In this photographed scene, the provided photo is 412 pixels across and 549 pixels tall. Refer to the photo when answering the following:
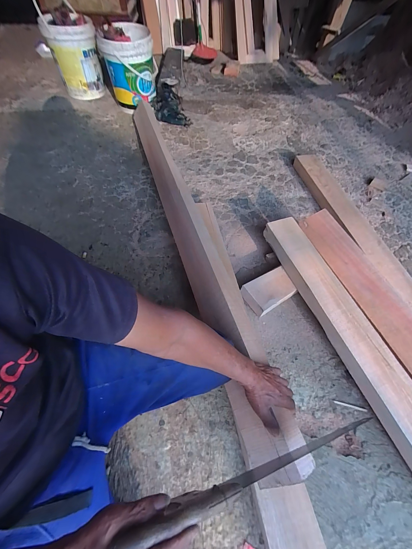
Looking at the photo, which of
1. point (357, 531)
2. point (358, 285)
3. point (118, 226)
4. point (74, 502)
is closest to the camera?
point (74, 502)

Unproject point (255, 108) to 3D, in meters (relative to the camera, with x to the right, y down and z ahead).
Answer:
(0.360, -1.209, 1.684)

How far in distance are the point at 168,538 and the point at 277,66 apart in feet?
9.525

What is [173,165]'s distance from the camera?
1.145 metres

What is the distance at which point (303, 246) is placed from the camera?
2.833ft

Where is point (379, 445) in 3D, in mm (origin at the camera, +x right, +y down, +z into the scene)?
(486, 479, 648)

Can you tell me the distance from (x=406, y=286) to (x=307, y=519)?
0.801 meters

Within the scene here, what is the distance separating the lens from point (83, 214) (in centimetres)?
105.3

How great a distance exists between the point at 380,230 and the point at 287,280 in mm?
648

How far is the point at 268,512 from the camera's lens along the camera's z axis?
1.704ft

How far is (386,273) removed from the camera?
90.2 cm

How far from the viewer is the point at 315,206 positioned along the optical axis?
1.186m

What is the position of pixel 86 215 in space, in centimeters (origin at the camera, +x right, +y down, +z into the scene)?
(-54.1, -26.9, 104.9)

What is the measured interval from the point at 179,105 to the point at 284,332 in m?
1.554

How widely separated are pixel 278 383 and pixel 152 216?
0.868 m

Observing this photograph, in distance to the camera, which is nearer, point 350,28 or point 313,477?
point 313,477

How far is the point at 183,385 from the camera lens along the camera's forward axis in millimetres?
492

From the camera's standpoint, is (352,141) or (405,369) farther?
(352,141)

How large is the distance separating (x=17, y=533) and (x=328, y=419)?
0.725 meters

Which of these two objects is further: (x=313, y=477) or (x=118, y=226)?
(x=118, y=226)

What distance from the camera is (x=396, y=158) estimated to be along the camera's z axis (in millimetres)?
1454

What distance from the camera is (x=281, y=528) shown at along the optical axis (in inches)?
19.99

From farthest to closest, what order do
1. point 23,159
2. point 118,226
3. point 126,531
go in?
point 23,159, point 118,226, point 126,531
